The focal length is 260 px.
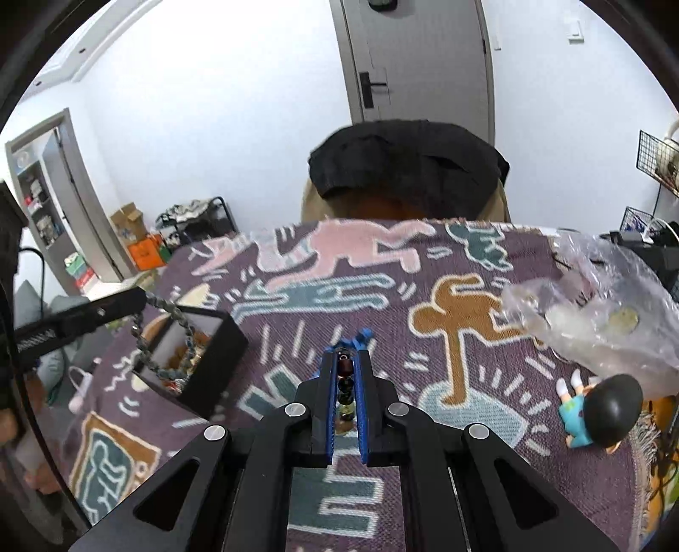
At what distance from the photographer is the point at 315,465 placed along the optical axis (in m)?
0.061

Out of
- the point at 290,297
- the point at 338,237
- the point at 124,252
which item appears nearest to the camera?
the point at 290,297

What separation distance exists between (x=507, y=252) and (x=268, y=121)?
1.606 meters

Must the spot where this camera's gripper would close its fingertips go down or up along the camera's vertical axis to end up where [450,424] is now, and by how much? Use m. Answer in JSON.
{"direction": "down", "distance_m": 0.088}

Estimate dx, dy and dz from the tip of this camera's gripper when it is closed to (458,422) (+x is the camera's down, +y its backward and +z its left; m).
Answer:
(0.085, -0.076, -0.106)

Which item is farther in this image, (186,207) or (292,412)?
(186,207)

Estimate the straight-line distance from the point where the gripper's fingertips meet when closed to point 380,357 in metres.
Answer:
0.156

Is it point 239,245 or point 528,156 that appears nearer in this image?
point 239,245

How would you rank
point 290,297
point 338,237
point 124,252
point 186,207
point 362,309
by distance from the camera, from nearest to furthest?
point 362,309, point 290,297, point 338,237, point 186,207, point 124,252

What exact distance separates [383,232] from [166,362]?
388 millimetres

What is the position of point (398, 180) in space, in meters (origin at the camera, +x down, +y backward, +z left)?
(-0.268, -0.577, -0.130)

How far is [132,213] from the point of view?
5.902 feet

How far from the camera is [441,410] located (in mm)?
218

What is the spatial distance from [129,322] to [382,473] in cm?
49.5

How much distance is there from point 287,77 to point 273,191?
0.812 metres

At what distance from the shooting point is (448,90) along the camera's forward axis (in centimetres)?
110.3

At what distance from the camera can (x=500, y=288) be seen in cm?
31.7

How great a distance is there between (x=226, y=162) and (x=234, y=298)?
163.0cm

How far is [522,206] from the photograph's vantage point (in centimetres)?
108.7

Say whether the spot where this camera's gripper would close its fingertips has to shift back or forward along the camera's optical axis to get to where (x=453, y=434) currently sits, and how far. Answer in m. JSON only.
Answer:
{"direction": "back", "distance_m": 0.068}

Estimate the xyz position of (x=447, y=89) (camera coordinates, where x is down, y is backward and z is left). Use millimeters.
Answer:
(-1190, -1101, -608)

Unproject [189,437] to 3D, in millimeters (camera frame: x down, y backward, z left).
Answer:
(163, -223, 174)

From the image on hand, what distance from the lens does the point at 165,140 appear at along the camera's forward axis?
1.399m

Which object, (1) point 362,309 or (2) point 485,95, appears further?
(2) point 485,95

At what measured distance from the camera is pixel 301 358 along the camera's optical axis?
0.953ft

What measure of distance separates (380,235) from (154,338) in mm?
379

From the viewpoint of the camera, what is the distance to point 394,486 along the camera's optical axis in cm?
17.4
